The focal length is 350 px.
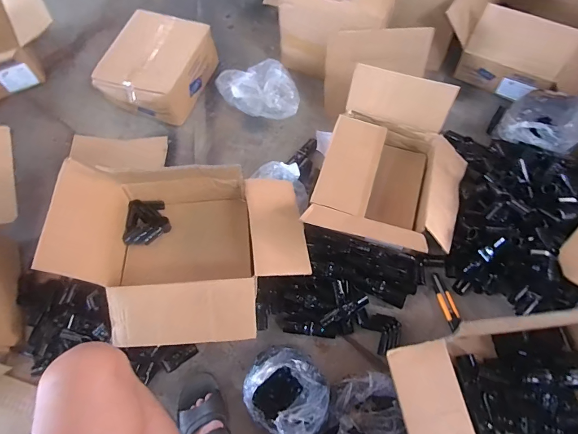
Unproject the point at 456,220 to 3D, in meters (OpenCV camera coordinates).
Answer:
(0.430, 0.009, 0.895)

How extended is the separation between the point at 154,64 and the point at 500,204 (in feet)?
3.478

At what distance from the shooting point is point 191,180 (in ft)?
2.890

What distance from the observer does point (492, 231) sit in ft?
2.764

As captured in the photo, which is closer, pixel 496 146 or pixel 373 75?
pixel 373 75

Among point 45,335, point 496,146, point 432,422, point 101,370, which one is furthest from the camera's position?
point 496,146

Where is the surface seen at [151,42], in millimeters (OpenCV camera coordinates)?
(-434, -550, 1100)

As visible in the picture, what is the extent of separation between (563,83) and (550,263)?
26.12 inches

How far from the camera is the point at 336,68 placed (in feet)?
3.385

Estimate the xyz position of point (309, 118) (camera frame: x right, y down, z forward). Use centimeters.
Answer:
(6.6, -32.0, 112.9)

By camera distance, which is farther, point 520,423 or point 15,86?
point 15,86

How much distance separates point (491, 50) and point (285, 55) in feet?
2.129

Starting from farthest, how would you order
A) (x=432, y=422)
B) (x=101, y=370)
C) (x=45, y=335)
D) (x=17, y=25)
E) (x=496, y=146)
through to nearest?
(x=17, y=25) > (x=496, y=146) > (x=45, y=335) > (x=432, y=422) > (x=101, y=370)

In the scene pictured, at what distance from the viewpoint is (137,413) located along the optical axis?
0.525 metres

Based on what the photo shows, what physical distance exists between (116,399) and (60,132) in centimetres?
88.3

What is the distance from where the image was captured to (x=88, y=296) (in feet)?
2.787

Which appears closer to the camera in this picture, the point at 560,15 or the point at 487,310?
the point at 487,310

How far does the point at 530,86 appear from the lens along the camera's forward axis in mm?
1052

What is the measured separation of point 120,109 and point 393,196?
0.863m

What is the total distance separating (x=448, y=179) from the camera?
2.948 ft

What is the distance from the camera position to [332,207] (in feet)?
2.776

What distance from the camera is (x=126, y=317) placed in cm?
73.4

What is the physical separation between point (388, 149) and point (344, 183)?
0.220 m
